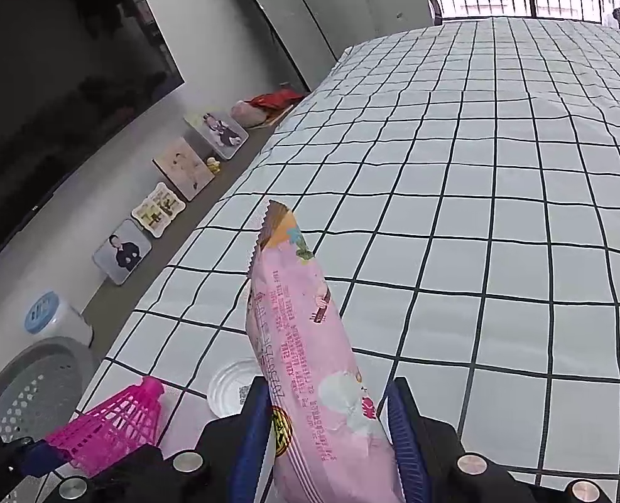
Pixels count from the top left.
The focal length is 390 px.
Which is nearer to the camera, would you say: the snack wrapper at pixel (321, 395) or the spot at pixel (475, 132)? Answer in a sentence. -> Weighing the snack wrapper at pixel (321, 395) against the spot at pixel (475, 132) for camera distance, the nearer is the snack wrapper at pixel (321, 395).
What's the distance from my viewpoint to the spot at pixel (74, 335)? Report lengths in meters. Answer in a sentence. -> Measured from the camera, the spot at pixel (74, 335) is 0.822 metres away.
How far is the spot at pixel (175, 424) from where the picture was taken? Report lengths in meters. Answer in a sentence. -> Seen from the camera, the spot at pixel (175, 424) lies at a depth of 0.194 metres.
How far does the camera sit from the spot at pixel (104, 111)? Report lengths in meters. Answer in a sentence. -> The distance from the camera to the spot at pixel (104, 111) is 0.970 metres.
